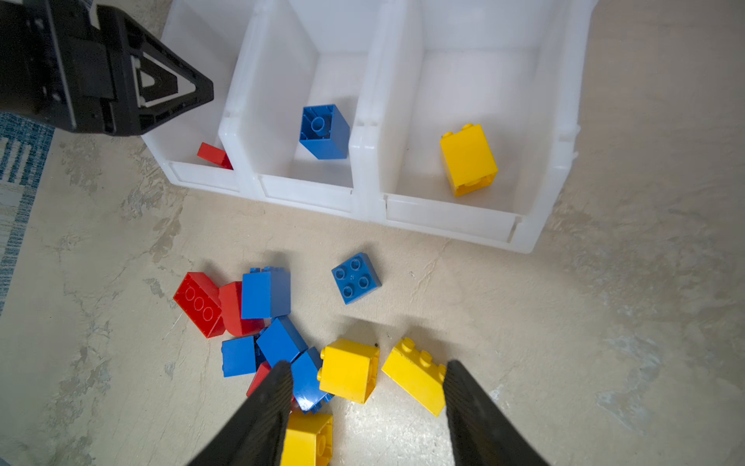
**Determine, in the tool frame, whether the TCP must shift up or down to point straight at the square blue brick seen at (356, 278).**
down

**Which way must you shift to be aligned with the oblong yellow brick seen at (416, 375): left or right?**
right

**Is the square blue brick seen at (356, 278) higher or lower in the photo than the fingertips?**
higher

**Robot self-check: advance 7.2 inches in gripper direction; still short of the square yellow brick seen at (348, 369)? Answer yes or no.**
no

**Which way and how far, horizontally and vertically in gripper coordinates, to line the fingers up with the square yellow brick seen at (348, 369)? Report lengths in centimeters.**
1.4 centimeters left, 10.0 centimeters down

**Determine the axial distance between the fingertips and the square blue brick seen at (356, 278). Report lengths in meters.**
0.127 meters

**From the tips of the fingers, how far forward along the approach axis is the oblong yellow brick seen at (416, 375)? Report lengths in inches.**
2.6 inches

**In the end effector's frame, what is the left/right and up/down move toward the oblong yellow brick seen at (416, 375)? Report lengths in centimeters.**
3.7 centimeters right, 8.9 centimeters down

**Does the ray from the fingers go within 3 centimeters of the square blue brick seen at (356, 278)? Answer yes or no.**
no

